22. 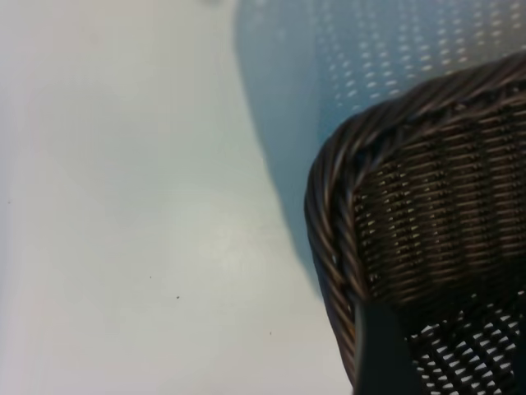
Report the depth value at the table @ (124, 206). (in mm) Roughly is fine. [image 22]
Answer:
218 mm
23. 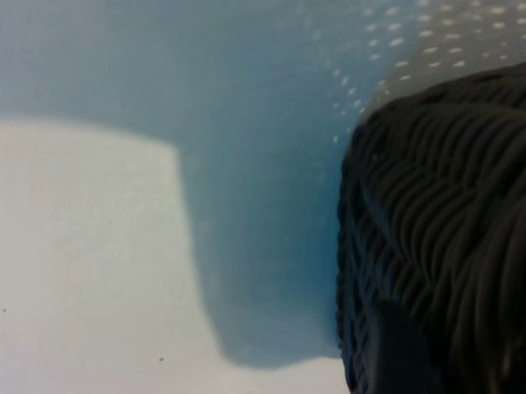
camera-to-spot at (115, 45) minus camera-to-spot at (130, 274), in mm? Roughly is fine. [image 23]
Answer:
-37 mm
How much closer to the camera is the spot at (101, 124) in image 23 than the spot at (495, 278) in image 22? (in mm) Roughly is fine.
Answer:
159 mm
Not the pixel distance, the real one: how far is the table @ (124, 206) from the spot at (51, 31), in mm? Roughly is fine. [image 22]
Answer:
86 mm
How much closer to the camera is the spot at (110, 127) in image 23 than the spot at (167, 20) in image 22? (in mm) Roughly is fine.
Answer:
86 mm
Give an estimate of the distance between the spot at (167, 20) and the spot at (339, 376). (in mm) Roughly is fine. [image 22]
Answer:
250 mm
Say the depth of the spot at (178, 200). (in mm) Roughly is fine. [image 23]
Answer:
122 mm
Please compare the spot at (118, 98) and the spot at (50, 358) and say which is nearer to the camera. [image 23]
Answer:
the spot at (118, 98)
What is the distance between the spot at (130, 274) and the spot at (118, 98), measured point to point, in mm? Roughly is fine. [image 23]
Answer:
56 mm
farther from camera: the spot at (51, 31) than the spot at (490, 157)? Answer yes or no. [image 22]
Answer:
no
